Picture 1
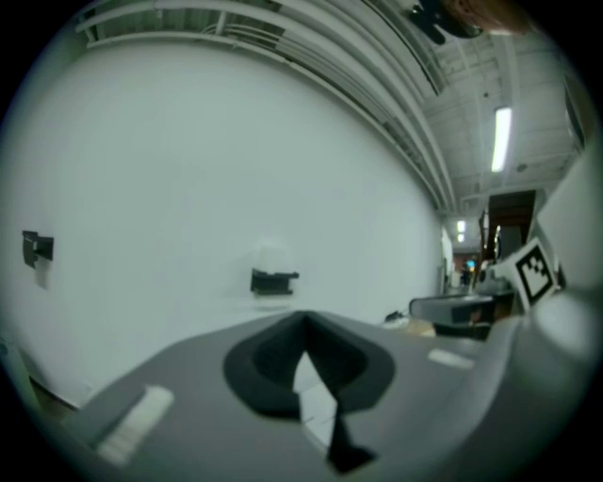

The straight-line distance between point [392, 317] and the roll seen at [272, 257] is 123.9 cm.
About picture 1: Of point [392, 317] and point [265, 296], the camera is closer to point [265, 296].
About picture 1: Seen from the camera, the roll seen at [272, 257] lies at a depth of 49.6 cm.
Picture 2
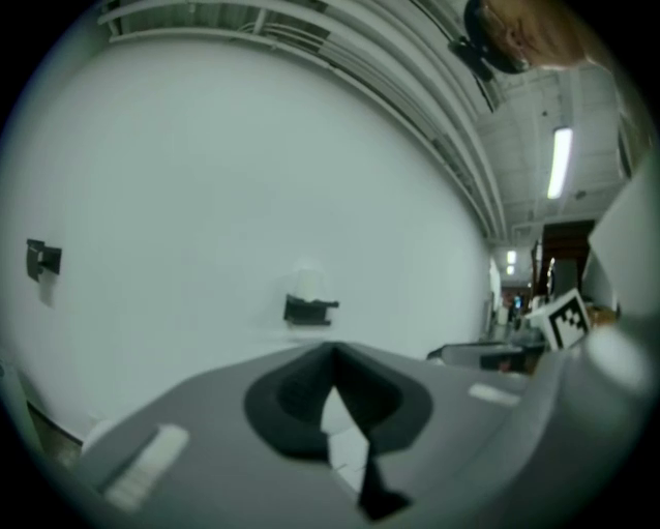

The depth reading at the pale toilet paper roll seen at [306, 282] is 48.5 cm.
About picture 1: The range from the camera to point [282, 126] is 63.2 cm.
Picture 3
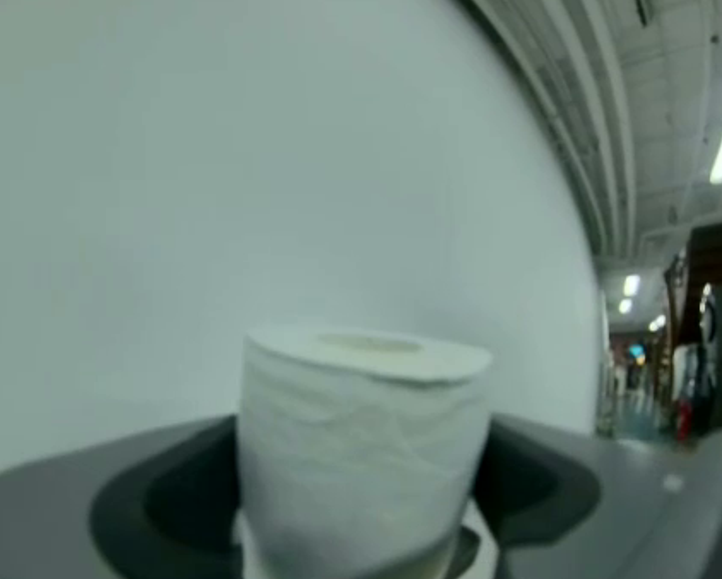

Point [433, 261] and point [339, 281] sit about 12.7 cm from each other.
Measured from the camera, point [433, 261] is 27.2 cm away.
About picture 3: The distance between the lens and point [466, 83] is 45.1 cm.
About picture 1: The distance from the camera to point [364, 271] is 90.9 cm.
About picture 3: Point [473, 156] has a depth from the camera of 38.7 cm.
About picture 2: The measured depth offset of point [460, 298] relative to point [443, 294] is 29.5 cm.
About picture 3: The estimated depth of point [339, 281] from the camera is 19.1 cm.
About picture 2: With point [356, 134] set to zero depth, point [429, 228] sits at 34.3 cm.
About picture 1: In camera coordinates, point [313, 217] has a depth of 70.2 cm.
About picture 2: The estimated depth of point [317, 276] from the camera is 50.3 cm.
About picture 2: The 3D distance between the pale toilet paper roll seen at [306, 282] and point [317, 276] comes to 3.9 cm.
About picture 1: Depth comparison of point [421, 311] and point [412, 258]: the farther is point [412, 258].
